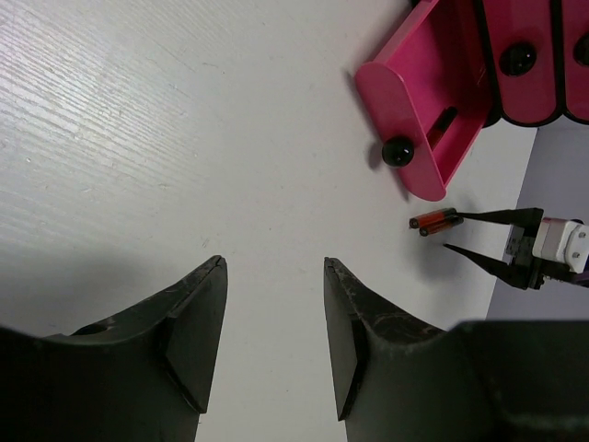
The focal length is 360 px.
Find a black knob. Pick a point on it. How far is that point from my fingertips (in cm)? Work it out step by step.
Where the fingertips would meet: at (274, 265), depth ≈ 14.9 cm
Black knob: at (518, 59), depth ≈ 33.5 cm
Ahead = object depth − fingertip depth = 33.5 − 14.9 = 18.6 cm
Right of the fingertips ≈ 22.2 cm
Down from the fingertips ≈ -17.1 cm
Total distance = √(ahead² + right² + down²) = √(18.6² + 22.2² + (-17.1)²) = 33.6 cm
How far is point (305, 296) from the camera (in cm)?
32.7
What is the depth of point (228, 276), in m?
0.267
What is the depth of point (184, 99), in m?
0.223
